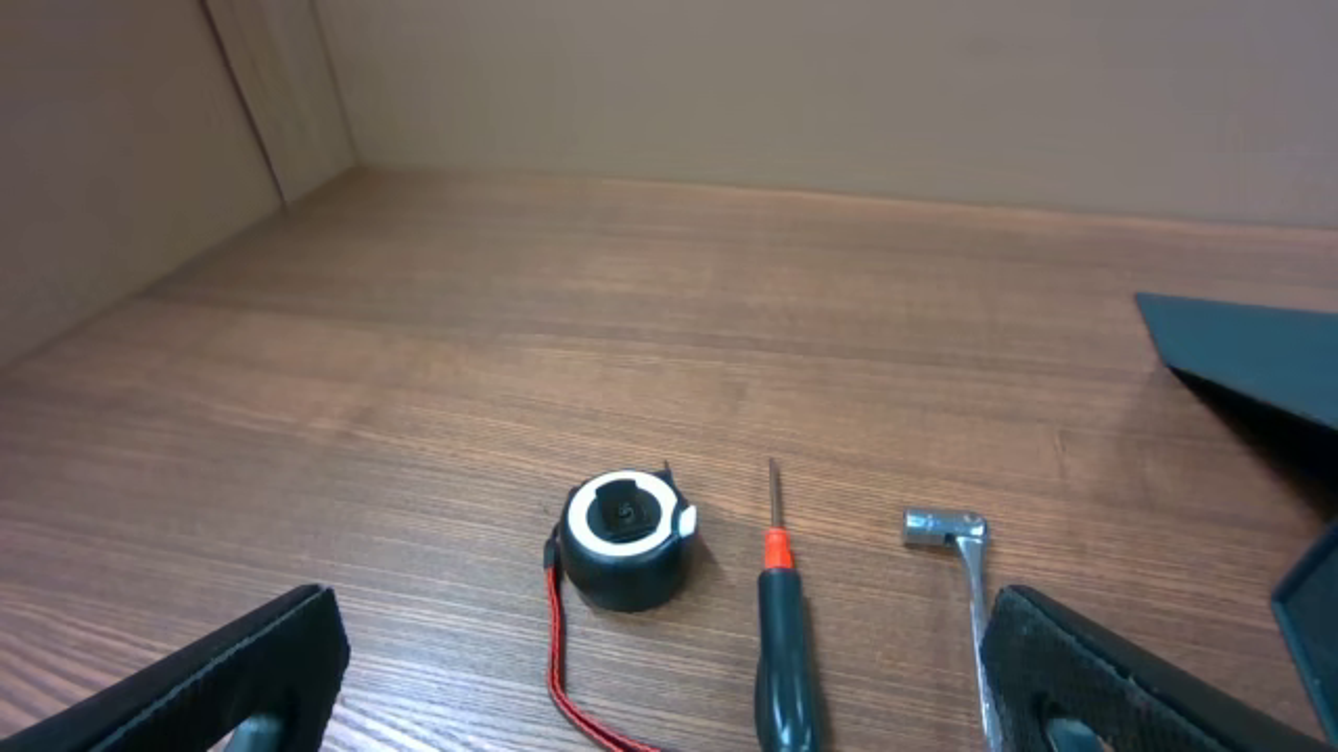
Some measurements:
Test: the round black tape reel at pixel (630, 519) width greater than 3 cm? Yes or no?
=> yes
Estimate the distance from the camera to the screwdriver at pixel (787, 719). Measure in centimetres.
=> 21.9 cm
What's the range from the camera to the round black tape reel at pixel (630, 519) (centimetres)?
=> 27.0 cm
